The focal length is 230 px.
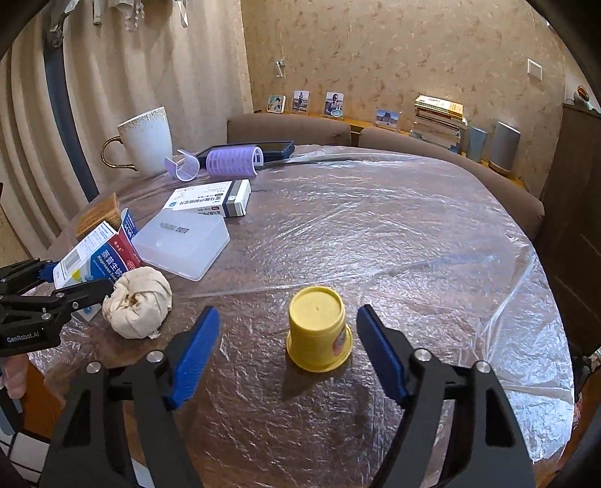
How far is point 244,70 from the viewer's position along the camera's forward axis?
51.87 inches

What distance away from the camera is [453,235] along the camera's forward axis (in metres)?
0.18

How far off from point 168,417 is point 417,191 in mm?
297

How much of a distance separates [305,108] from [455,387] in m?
1.53

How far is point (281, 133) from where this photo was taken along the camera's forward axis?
1.19 metres

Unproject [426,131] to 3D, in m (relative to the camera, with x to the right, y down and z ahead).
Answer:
(0.630, -0.562, 0.825)

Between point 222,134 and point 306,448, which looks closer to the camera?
point 306,448

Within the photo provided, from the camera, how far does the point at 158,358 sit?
68 millimetres

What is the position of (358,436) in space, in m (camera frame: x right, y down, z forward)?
(0.035, 0.094, 0.087)

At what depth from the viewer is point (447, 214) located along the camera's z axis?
207 millimetres

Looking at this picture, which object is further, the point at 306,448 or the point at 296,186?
the point at 296,186

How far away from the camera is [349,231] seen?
7.77 inches

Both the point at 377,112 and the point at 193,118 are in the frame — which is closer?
the point at 377,112

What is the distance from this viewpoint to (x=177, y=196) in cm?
23.9

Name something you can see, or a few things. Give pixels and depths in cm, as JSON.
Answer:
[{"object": "tissue", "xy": [137, 304], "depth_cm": 12.9}, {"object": "round table", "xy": [394, 225], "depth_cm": 19.9}, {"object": "yellow cup", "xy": [317, 330], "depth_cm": 9.3}]

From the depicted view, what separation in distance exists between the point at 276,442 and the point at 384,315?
100 millimetres

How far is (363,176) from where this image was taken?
26.9 centimetres

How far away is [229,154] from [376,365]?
28.4cm
